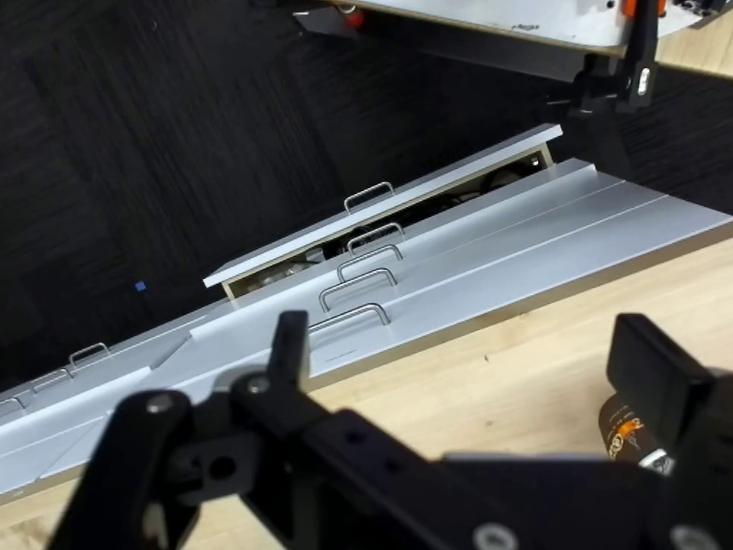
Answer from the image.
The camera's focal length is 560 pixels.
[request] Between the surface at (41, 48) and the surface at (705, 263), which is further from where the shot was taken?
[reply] the surface at (41, 48)
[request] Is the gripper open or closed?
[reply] The gripper is open, with its two fingers spread apart.
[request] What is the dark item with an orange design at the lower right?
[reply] It looks like a dark, rounded container with an orange design, partly hidden by the gripper.
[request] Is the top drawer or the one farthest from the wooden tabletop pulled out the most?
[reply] The one farthest from the wooden tabletop is pulled out the most, showing items inside.
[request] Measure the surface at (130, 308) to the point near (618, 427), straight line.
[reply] approximately 134.4 centimeters
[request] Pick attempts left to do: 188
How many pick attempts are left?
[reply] 188 pick attempts
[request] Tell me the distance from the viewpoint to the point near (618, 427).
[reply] approximately 44.6 centimeters
